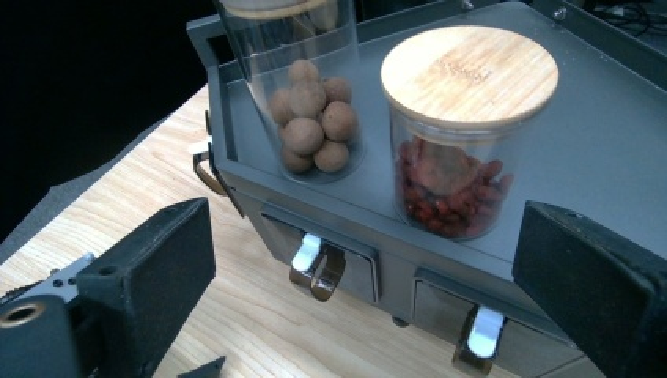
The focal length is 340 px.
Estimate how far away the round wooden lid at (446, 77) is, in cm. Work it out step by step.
True size ≈ 6.5 cm
Endpoints: (381, 77), (557, 77)
Size in the image = 557 - 381 = 176 px
Distance from the camera = focal length · true size / size in the image = 340 · 6.5 / 176 = 12.6 cm
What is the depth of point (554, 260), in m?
0.080
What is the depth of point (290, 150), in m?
0.208
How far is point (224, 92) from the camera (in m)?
0.289
